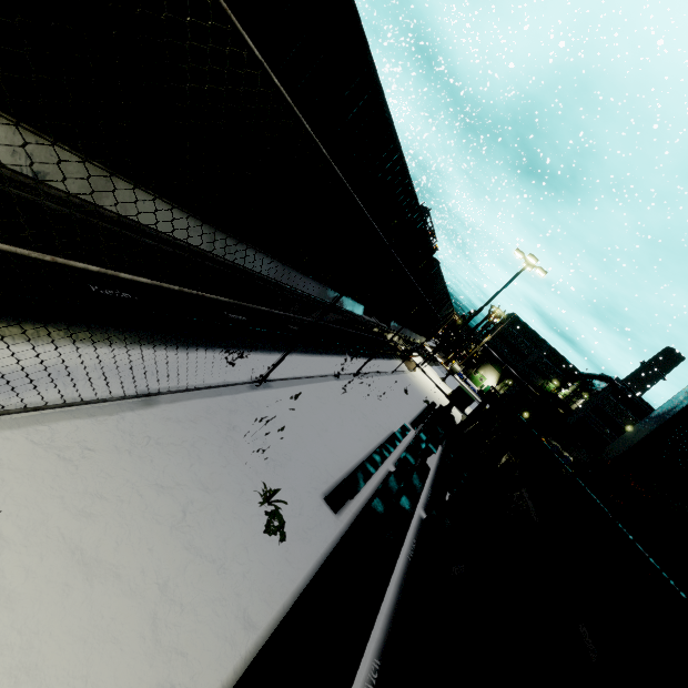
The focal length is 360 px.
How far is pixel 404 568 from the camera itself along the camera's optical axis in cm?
510

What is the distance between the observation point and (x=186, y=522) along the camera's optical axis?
10.4 ft

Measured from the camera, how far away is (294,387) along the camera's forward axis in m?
6.99

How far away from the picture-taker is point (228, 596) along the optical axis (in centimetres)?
292

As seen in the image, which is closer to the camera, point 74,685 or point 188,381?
point 74,685

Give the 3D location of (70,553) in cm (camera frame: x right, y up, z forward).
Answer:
(-182, -140, 236)

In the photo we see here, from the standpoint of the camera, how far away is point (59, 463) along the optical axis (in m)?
2.73

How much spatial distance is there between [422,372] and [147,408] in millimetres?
21795

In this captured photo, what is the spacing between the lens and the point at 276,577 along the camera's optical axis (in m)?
3.41

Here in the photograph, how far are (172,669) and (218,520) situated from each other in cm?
118

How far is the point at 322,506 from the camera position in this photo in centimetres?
476

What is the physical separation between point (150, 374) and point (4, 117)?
2.59 meters

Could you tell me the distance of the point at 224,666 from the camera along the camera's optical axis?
8.32 feet

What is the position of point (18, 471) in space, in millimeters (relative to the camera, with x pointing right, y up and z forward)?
(-2297, -899, 2493)

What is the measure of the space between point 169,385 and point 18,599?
2.38 meters

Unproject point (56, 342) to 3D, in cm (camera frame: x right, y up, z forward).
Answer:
(-271, 1, 332)

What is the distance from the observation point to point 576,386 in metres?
61.4

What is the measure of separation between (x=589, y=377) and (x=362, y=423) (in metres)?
59.0

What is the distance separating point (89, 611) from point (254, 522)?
5.40 feet

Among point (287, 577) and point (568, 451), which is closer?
point (287, 577)

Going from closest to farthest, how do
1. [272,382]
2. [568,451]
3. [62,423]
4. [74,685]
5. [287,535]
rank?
[74,685] < [62,423] < [287,535] < [272,382] < [568,451]

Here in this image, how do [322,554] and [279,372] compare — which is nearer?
[322,554]

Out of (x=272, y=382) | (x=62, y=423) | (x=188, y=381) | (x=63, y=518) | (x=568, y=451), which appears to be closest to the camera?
(x=63, y=518)
